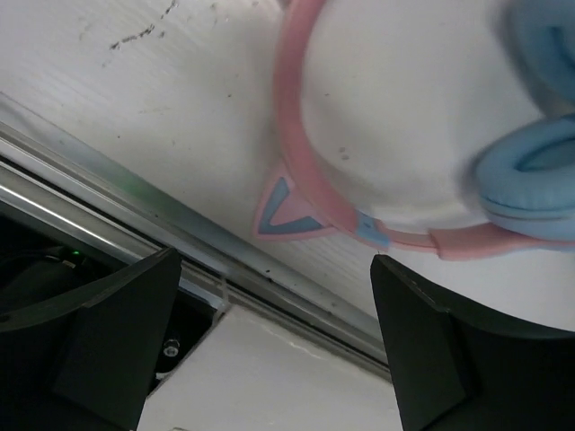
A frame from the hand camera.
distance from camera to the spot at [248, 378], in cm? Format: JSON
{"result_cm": 28.4}
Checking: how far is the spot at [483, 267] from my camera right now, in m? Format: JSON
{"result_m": 0.263}
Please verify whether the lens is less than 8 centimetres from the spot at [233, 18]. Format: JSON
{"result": false}
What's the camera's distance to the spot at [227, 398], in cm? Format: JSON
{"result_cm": 29.2}
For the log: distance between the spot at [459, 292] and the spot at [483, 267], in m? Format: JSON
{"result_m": 0.027}
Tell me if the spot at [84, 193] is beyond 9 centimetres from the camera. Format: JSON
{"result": true}
